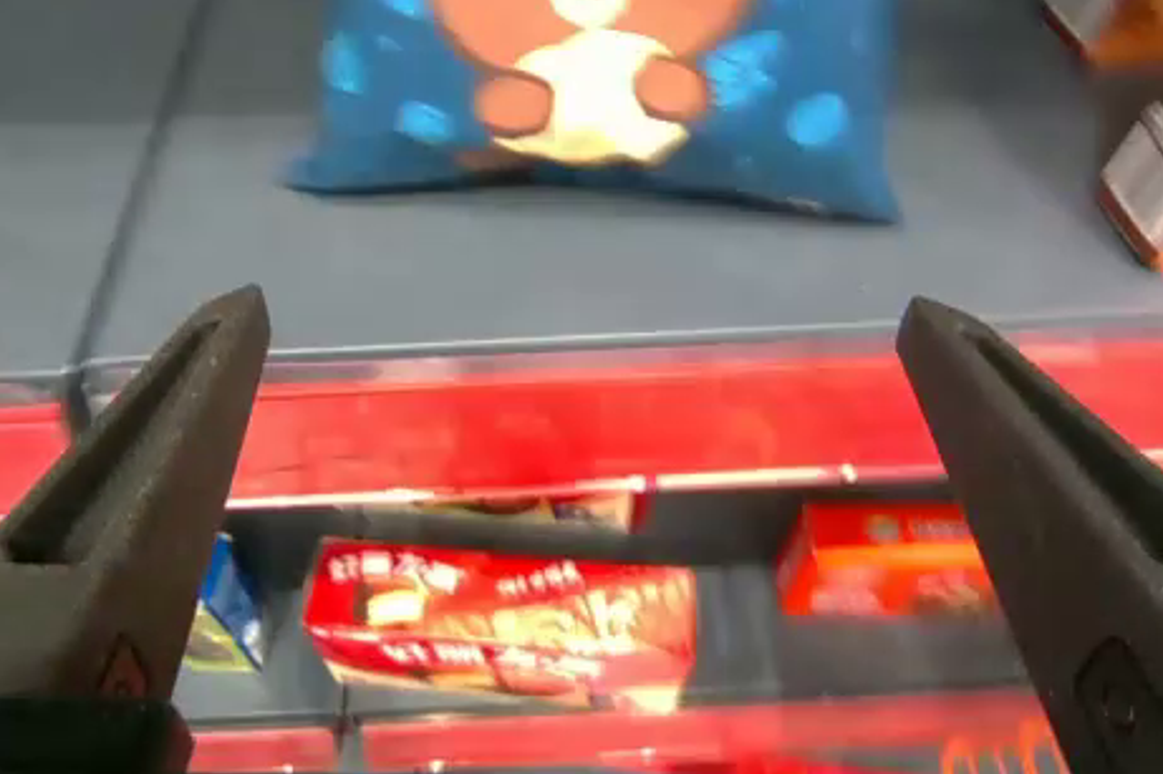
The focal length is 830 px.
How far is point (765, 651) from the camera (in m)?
0.645
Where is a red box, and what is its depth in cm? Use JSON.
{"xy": [520, 629], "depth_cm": 52.8}
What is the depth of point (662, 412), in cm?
26.2
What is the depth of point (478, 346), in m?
0.260
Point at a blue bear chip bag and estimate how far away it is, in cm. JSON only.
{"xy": [594, 36], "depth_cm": 22.6}
